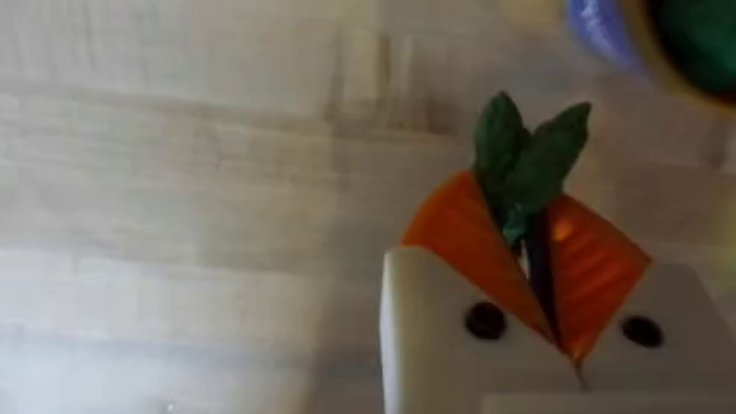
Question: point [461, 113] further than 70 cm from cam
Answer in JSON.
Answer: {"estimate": false}

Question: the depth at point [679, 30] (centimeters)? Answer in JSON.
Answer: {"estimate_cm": 21.9}

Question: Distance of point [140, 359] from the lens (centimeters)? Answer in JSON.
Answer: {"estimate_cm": 33.0}

